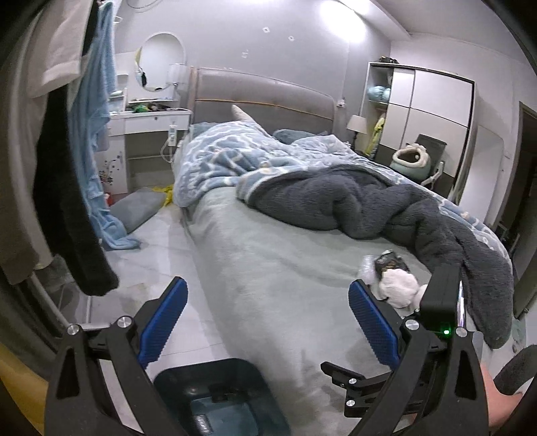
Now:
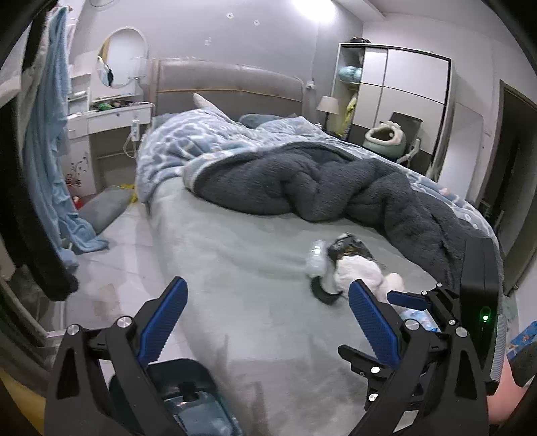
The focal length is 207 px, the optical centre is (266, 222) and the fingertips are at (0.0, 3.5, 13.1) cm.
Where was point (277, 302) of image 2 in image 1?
[336, 306]
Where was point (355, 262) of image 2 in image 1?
[398, 274]
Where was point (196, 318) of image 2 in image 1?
[260, 319]
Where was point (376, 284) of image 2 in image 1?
[413, 292]
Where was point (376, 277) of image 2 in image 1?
[414, 286]
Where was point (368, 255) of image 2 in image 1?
[406, 269]
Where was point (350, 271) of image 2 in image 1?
[394, 281]
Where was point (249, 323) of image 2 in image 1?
[313, 323]
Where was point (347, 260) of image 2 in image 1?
[391, 272]
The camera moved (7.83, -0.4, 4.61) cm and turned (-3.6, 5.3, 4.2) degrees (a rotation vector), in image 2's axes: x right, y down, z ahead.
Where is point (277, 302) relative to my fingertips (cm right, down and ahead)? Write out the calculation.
Same point in image 1: (336, 306)
Lens distortion: too large to triangulate
Estimated depth ≈ 27.3 cm
Right of the camera ≈ 1.5 cm
Down from the camera ≈ 11.1 cm
From the fingertips = (right, down, depth) - fingertips = (1.5, 11.1, 27.3) - (0.0, 3.5, 13.1) = (1.5, 7.6, 14.2) cm
Between the fingers? no
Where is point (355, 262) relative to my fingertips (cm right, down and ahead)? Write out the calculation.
Same point in image 1: (398, 274)
Lens distortion: too large to triangulate
Estimated depth ≈ 28.9 cm
Right of the camera ≈ 13.6 cm
Down from the camera ≈ 6.2 cm
From the fingertips = (right, down, depth) - fingertips = (13.6, 6.2, 28.9) - (0.0, 3.5, 13.1) = (13.6, 2.7, 15.8) cm
Between the fingers? no
